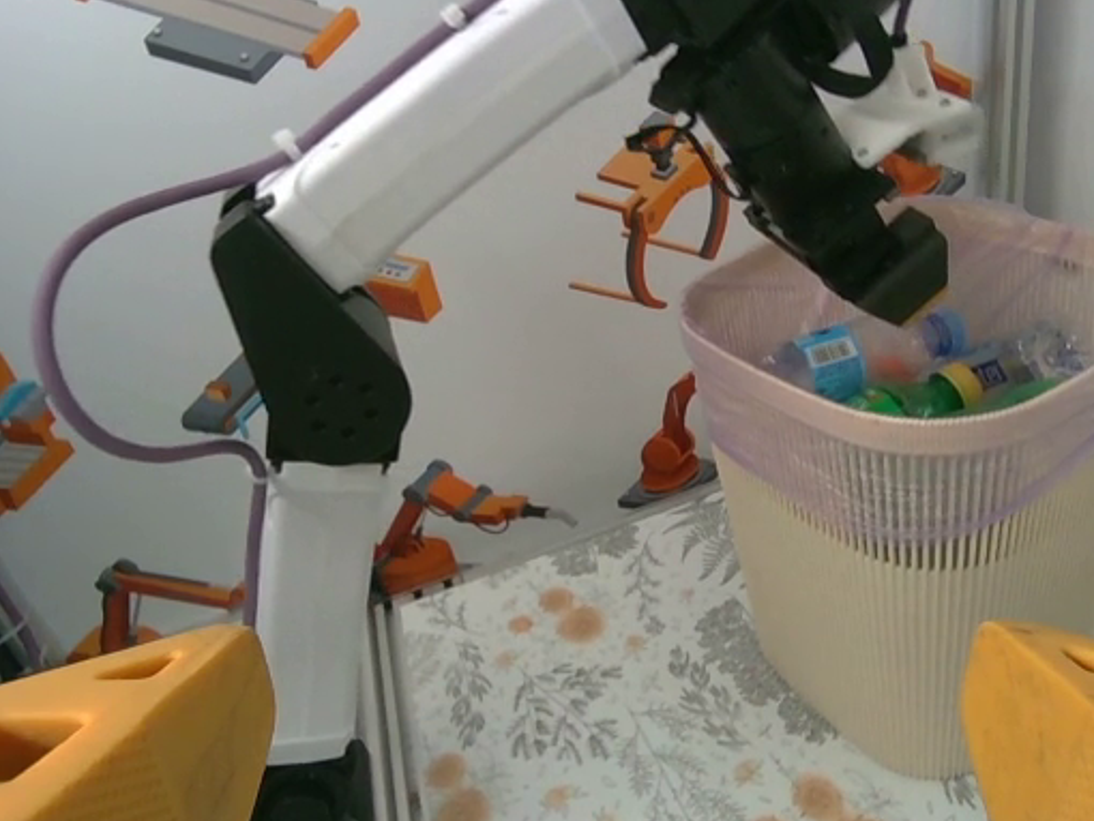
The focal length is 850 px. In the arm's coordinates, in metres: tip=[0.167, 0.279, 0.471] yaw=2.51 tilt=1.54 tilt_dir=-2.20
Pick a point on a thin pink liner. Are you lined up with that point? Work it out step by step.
Thin pink liner: pixel (932, 468)
Where the gripper would land if lowered vertically: below the picture
Offset right in the picture: about 0.124 m
Offset up in the picture: about 0.266 m
Picture right, in the arm's axes = (cos(yaw), sin(yaw)) = (cos(2.51), sin(2.51)) = (-0.807, 0.590)
Picture up, in the arm's axes = (-sin(yaw), cos(yaw)) = (-0.590, -0.807)
Move = offset right * picture right + offset up * picture up = 0.124 * (-0.807, 0.590) + 0.266 * (-0.590, -0.807) = (-0.257, -0.142) m
Goal = tip + move = (0.167, 0.279) + (-0.257, -0.142) = (-0.090, 0.137) m
Length of the move = sqrt((-0.257)^2 + (-0.142)^2) = 0.294 m
Lined up (within 0.02 m)? 0.294 >= 0.02, so no
